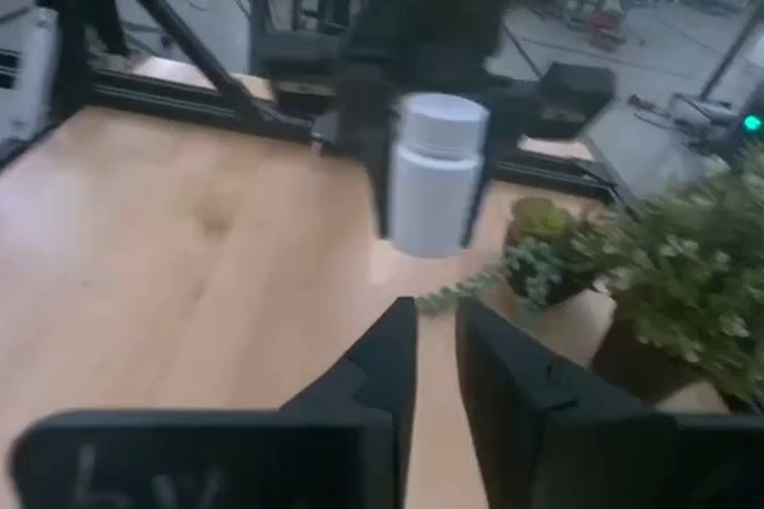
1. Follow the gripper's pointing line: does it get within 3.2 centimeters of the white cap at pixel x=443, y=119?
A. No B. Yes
A. No
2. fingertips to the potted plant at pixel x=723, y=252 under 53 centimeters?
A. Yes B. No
A. Yes
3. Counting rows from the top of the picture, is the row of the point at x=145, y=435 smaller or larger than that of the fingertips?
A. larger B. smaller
A. larger
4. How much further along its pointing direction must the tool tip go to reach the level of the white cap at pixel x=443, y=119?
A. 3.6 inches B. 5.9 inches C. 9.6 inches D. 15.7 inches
A. 3.6 inches
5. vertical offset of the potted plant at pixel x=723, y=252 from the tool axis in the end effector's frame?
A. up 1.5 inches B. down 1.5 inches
B. down 1.5 inches
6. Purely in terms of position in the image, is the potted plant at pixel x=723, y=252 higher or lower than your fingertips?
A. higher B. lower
A. higher
